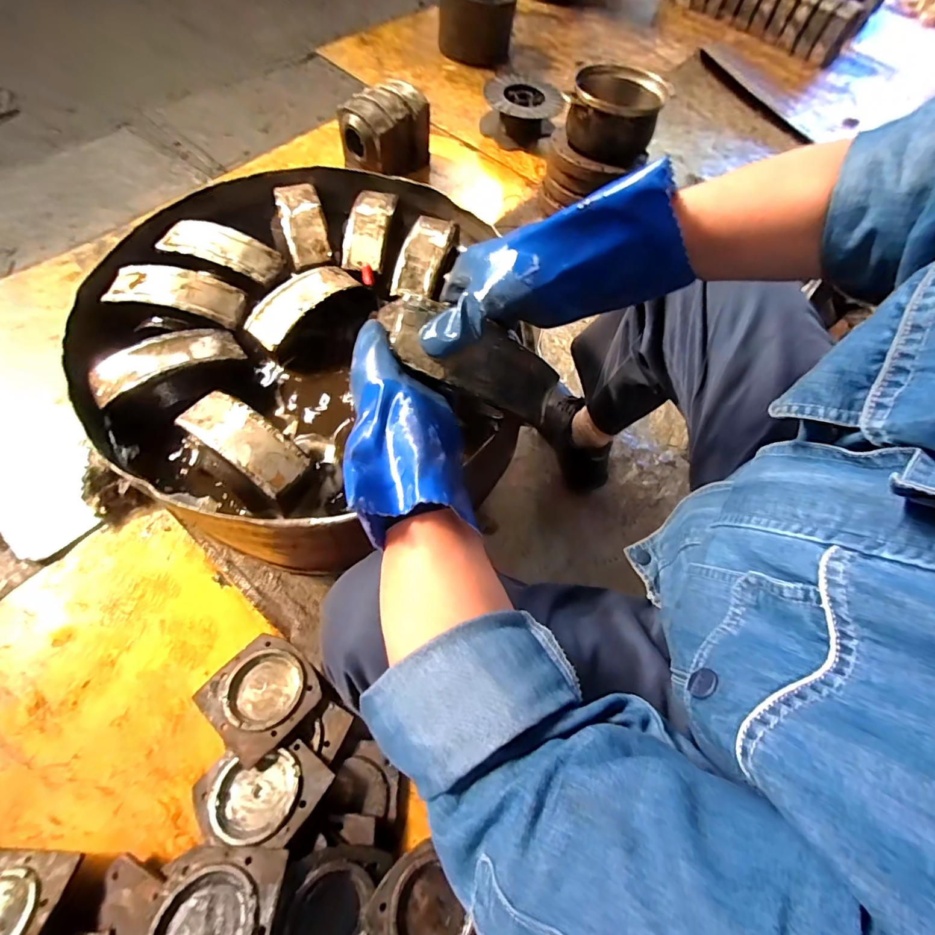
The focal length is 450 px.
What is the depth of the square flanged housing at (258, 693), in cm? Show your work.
Opposite edges: (223, 743), (309, 663)
Physical size: about 19.3 cm
Size in pixels = sqrt((309 - 223)^2 + (743 - 663)^2) = 117 px
Depth = focal length * physical size / size in pixels = 450 * 19.3 / 117 = 74.2 cm
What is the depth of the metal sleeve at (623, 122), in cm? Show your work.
Opposite edges: (627, 66), (601, 163)
Physical size: about 23.4 cm
Size in pixels = sqrt((627 - 601)^2 + (163 - 66)^2) = 100 px
Depth = focal length * physical size / size in pixels = 450 * 23.4 / 100 = 105.3 cm
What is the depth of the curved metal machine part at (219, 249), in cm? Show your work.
Opposite edges: (167, 231), (284, 269)
Physical size: about 17.1 cm
Size in pixels = sqrt((284 - 167)^2 + (269 - 231)^2) = 123 px
Depth = focal length * physical size / size in pixels = 450 * 17.1 / 123 = 62.6 cm
